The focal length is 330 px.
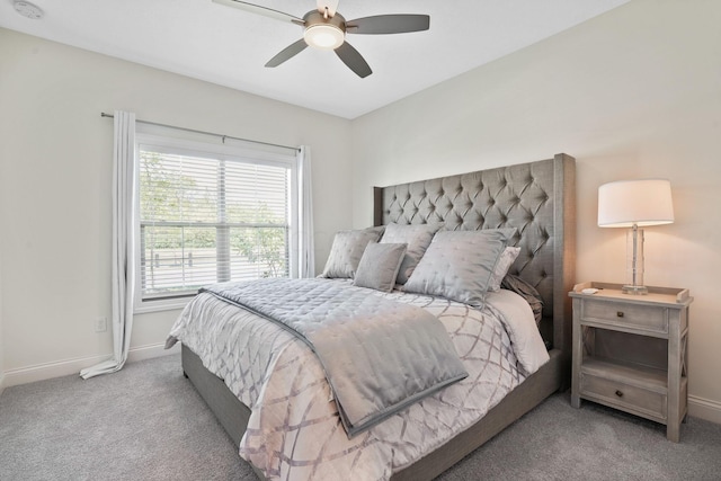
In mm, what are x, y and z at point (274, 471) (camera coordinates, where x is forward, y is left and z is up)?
(1160, 302, -809)

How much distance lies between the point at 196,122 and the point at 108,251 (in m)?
1.47

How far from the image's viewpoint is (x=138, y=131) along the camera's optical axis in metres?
3.03

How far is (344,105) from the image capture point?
13.1ft

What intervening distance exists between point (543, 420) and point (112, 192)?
12.1 ft

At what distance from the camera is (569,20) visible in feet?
7.87

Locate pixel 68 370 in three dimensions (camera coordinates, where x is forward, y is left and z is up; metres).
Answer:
(2.73, 2.41, -1.07)

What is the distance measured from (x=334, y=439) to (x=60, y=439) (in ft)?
5.83

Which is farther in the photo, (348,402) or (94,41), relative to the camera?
(94,41)

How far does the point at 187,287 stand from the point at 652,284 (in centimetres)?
386

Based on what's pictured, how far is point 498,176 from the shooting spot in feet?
9.06

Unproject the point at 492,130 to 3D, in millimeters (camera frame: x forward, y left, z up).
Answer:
(2969, -1186, 989)

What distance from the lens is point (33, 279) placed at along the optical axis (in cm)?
262

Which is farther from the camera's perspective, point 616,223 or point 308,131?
point 308,131

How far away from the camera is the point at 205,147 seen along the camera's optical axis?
3.39 m

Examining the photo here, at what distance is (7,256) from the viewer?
253 cm

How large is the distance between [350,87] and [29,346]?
3.60m

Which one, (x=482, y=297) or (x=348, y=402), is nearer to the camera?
(x=348, y=402)

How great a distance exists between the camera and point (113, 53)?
9.42ft

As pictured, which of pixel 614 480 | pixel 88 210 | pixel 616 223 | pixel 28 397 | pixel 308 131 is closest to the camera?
pixel 614 480

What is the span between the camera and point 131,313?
2908 mm

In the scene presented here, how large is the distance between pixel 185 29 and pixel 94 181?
1492 millimetres

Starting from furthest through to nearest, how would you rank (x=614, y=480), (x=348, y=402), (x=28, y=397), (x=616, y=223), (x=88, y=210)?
1. (x=88, y=210)
2. (x=28, y=397)
3. (x=616, y=223)
4. (x=614, y=480)
5. (x=348, y=402)
